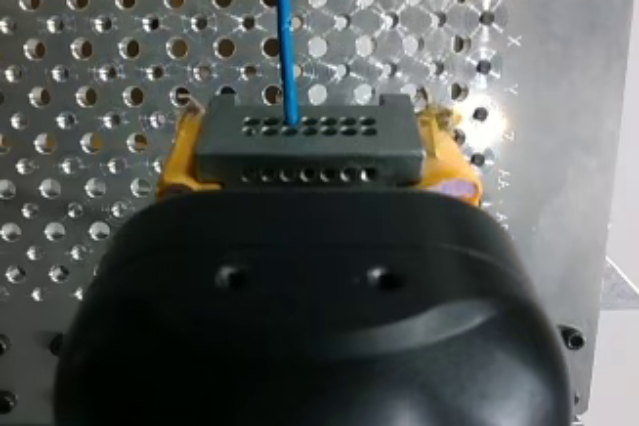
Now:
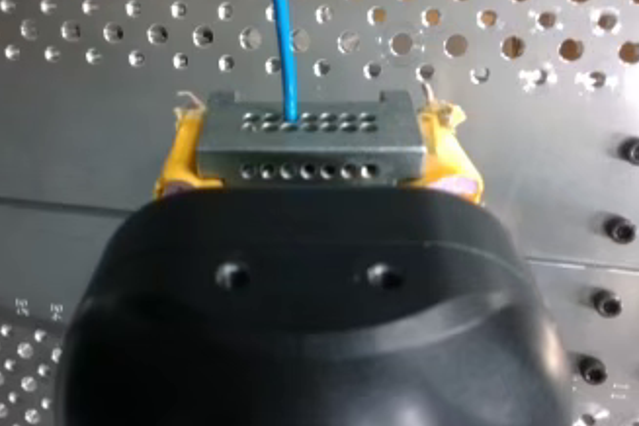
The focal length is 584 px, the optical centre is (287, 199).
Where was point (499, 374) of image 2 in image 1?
on the gripper
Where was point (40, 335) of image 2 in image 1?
out of view
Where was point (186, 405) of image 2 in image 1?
on the gripper
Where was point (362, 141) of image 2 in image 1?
moved
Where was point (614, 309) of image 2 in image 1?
out of view
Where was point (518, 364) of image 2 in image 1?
on the gripper
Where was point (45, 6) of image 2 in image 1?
out of view
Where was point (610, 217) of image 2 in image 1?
out of view
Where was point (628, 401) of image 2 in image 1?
out of view
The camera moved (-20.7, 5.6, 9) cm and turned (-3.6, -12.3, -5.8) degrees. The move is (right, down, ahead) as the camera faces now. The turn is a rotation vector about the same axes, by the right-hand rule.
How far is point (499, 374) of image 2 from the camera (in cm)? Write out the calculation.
Match in image 1: it moves with the camera, so can't triangulate
Depth by eye ≈ 7.3 cm
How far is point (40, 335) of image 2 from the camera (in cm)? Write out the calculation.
Match in image 1: out of view, so can't triangulate
Depth by eye ≈ 30.0 cm
